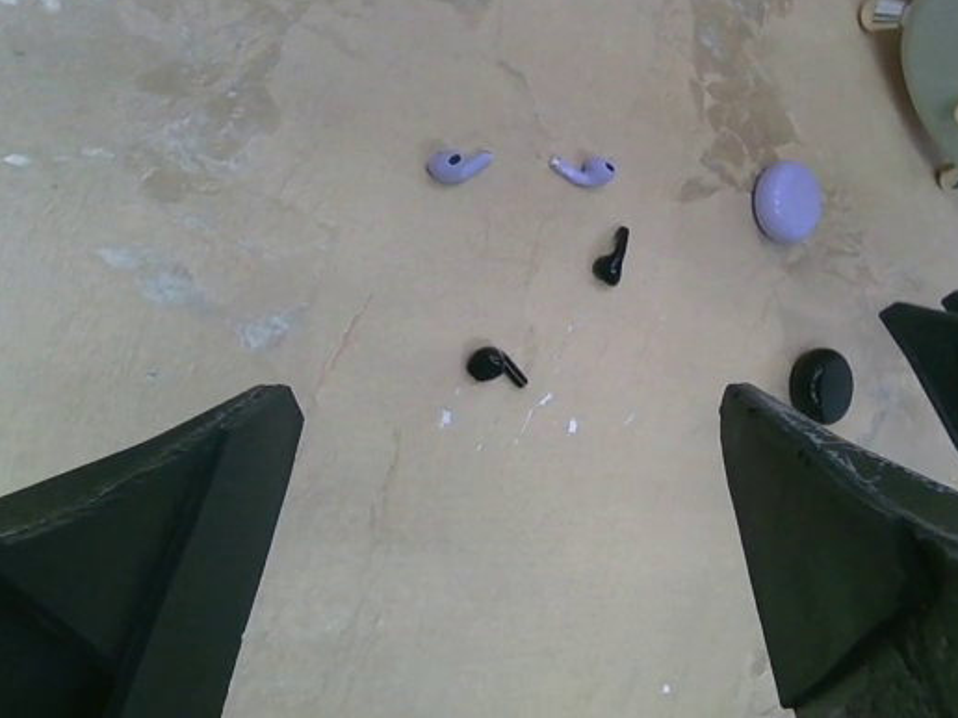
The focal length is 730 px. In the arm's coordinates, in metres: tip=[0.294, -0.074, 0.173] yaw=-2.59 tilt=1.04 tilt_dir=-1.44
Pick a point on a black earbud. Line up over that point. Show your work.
Black earbud: at (489, 364)
Spot straight below the gripper: (280, 367)
Offset right in the image ≈ 0.089 m
Offset up in the image ≈ -0.001 m
Image right, in the arm's axes = (cos(yaw), sin(yaw)) = (cos(-2.59), sin(-2.59)) = (-0.852, -0.524)
Image up, in the arm's axes = (-sin(yaw), cos(yaw)) = (0.524, -0.852)
Move = offset right × image right + offset up × image up = 0.089 × (-0.852, -0.524) + (-0.001) × (0.524, -0.852) = (-0.076, -0.046) m
Goal = tip + move = (0.294, -0.074) + (-0.076, -0.046) = (0.218, -0.120) m
Distance to move = √((-0.076)² + (-0.046)²) = 0.089 m
Lined up before moving (within 0.02 m)? 0.089 ≥ 0.02, so no
